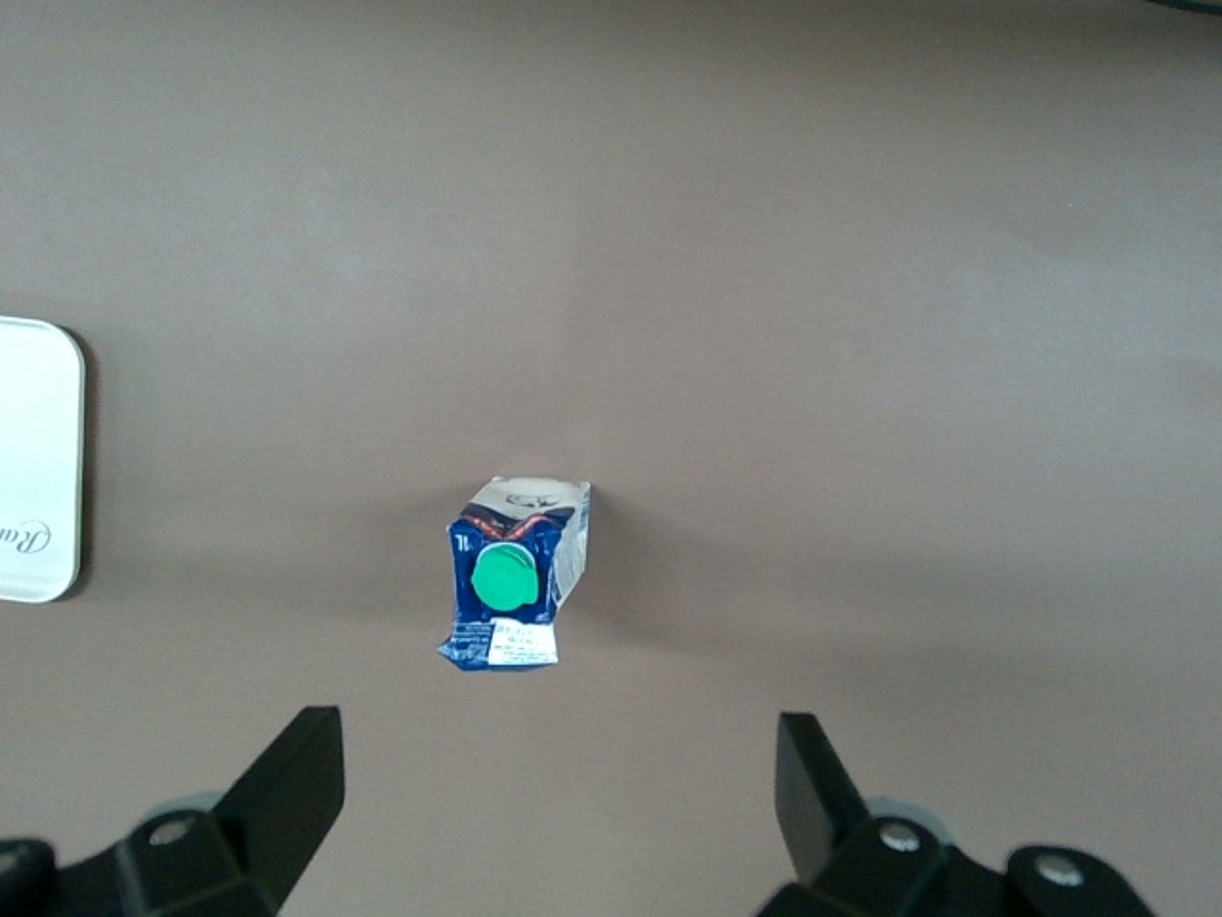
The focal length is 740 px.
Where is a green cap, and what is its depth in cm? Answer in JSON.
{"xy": [506, 581], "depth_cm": 37.7}
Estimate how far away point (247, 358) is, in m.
0.559
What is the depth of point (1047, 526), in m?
0.558
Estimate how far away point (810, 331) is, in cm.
54.5
